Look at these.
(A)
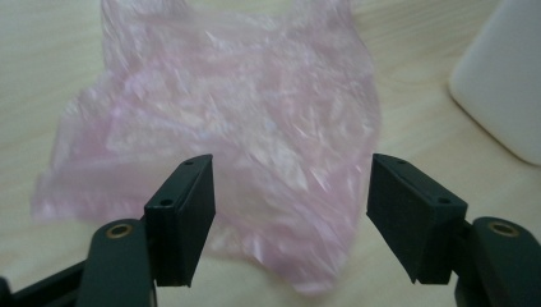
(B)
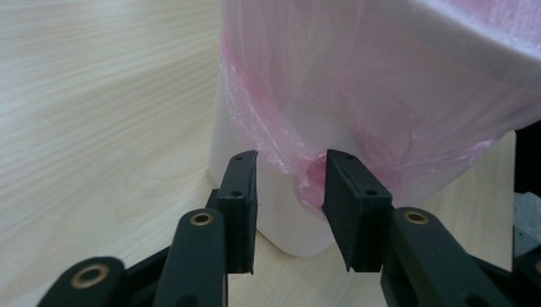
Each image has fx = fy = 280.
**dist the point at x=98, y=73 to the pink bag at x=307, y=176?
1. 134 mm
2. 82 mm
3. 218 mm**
3

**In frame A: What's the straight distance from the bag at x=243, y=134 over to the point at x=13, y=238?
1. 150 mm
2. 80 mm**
1

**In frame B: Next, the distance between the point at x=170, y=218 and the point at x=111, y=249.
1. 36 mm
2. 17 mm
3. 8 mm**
1

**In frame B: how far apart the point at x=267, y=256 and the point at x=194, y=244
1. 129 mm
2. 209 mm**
1

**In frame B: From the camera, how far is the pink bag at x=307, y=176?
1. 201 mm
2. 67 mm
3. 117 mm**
3

